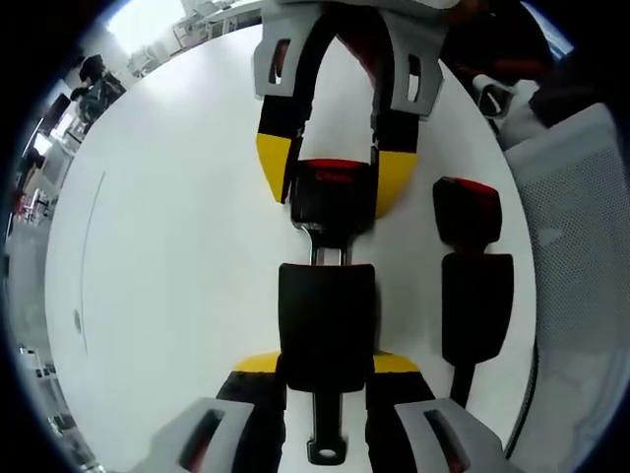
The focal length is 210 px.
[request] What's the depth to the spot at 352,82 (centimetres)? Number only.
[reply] 17
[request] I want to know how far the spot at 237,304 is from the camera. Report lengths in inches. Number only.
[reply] 5
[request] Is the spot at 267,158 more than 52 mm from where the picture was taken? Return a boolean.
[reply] true
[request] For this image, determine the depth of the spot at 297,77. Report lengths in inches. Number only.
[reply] 3
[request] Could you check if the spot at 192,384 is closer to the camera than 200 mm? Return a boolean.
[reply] true
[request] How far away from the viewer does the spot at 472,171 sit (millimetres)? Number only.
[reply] 145
